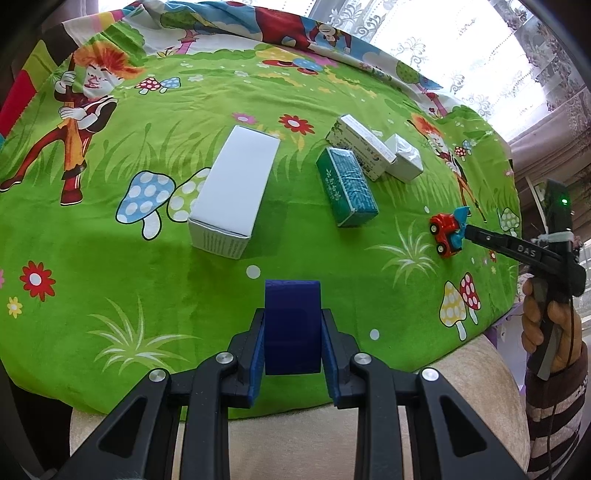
Between the point at <248, 62> and the point at <406, 343>, the nearer to the camera turns out to be the point at <406, 343>.
Between the point at <306, 81> and the point at <252, 367>, the nearer to the camera turns out to be the point at <252, 367>.
Between the point at <329, 346> and the point at <102, 288>, the nearer to the camera turns out to be the point at <329, 346>.
Looking through the camera, the point at <261, 250> is about 7in away.
The point at <248, 62> and the point at <252, 367> are 15in apart.
